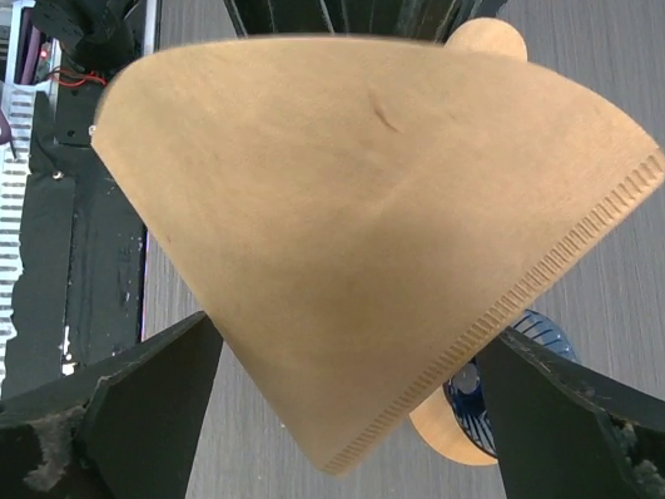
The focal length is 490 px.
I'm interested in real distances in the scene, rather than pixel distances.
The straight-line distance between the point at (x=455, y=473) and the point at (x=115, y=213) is 0.410 meters.
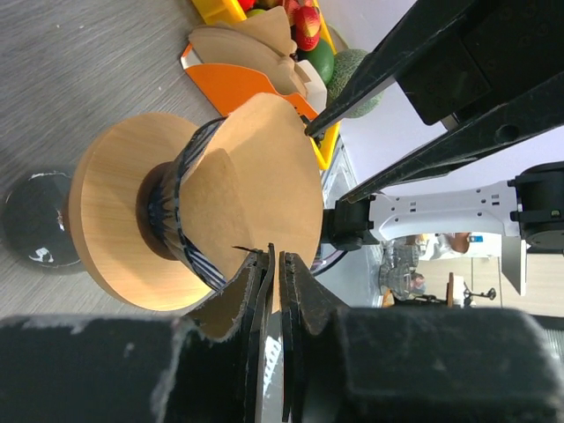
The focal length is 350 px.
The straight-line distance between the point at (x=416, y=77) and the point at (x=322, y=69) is 0.391 meters.
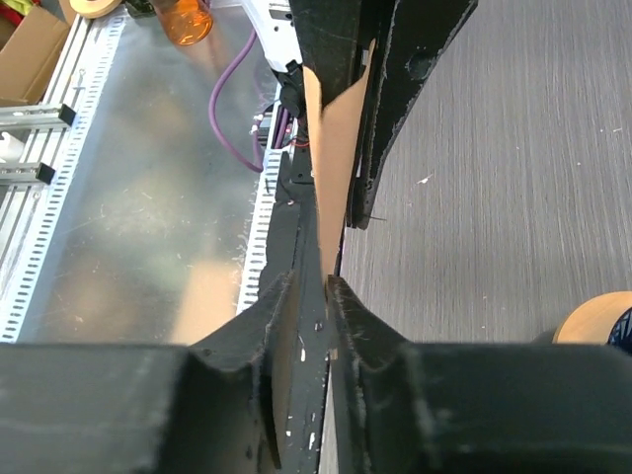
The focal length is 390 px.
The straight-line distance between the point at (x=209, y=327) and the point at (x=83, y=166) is 0.372 meters.
